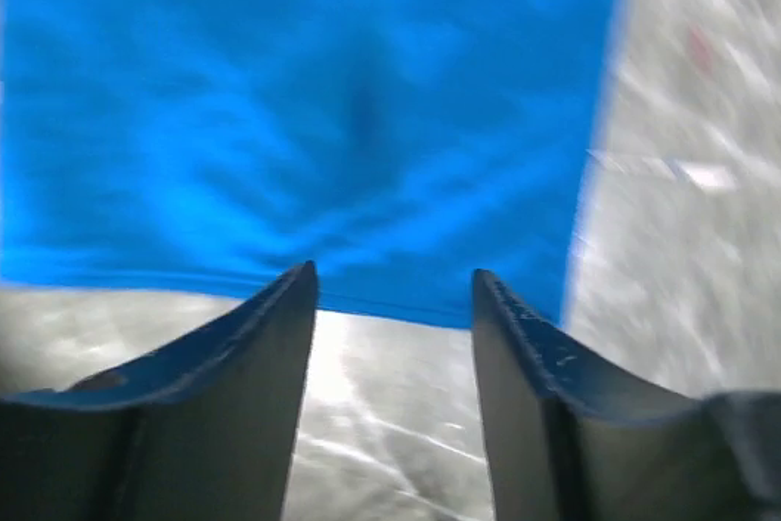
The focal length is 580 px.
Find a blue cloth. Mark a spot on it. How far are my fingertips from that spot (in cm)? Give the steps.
Where the fingertips would meet: at (392, 282), depth ~ 14.9 cm
Blue cloth: at (278, 61), depth ~ 22.7 cm
Ahead = object depth - fingertip depth = 22.7 - 14.9 = 7.8 cm
Right of the fingertips ~ -4.8 cm
Down from the fingertips ~ -7.7 cm
Straight-line distance = sqrt(ahead**2 + right**2 + down**2) = sqrt(7.8**2 + (-4.8)**2 + (-7.7)**2) = 12.0 cm
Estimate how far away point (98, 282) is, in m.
0.23
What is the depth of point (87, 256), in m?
0.23
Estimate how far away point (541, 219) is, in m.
0.24
